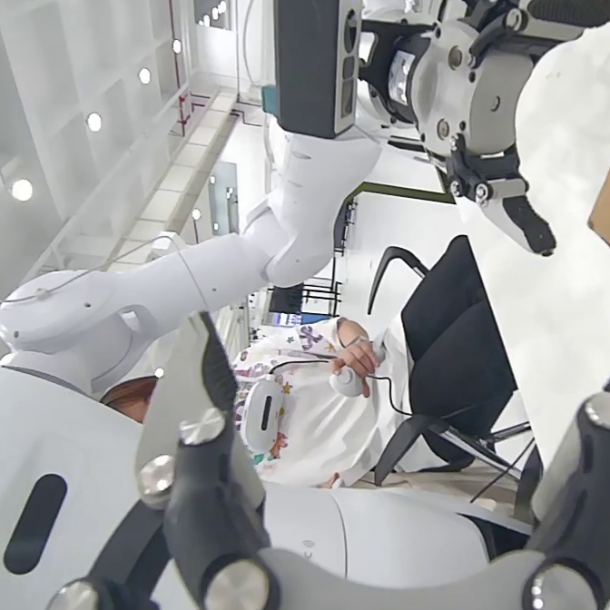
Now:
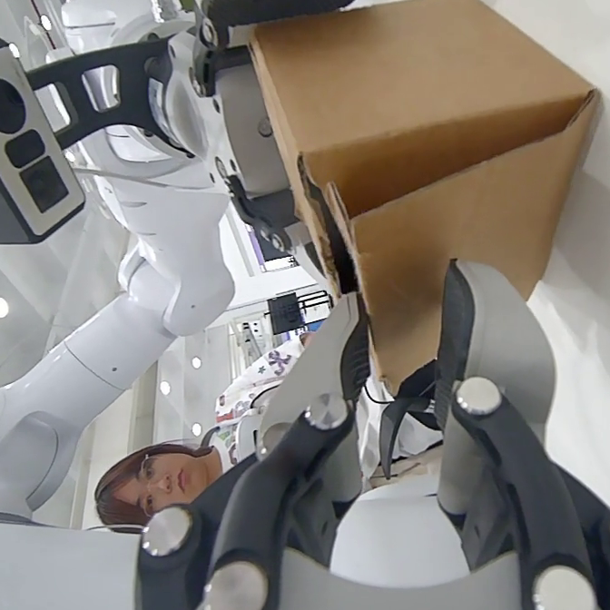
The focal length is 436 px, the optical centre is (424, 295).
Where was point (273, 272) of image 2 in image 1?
hidden
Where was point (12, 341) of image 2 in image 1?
[21, 226]
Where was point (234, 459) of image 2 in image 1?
[240, 413]
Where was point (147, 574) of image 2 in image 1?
on the gripper
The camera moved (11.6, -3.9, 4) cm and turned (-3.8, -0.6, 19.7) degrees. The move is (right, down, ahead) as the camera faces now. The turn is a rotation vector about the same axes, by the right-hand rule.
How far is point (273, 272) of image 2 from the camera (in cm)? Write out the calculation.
Match in image 1: hidden, so can't triangulate
Depth by eye ≈ 557.0 cm
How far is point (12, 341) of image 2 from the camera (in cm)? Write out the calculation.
Match in image 1: (21, 226)
Lens distortion: too large to triangulate
Depth by eye ≈ 423.6 cm
